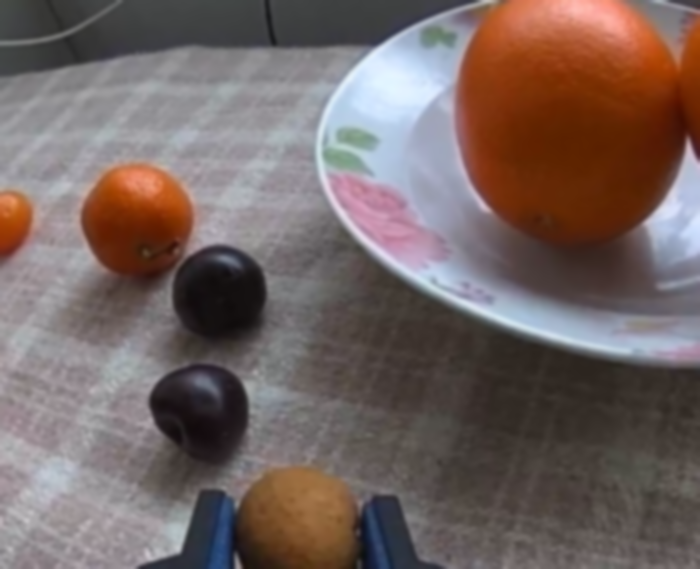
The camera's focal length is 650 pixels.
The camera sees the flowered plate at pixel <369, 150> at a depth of 192mm.
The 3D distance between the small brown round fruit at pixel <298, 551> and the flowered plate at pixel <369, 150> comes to 124mm.
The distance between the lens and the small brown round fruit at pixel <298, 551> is 104mm.
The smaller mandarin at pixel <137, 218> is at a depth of 193mm.
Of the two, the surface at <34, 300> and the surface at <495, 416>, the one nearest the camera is the surface at <495, 416>.
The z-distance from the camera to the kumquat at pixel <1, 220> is 238mm.
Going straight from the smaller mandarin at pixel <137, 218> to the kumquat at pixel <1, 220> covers 89mm.
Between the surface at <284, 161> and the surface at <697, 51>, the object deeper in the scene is the surface at <284, 161>.
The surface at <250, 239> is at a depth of 214mm.
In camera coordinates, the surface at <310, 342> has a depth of 180mm.
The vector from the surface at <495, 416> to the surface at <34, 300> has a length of 169mm.
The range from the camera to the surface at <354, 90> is 208mm.
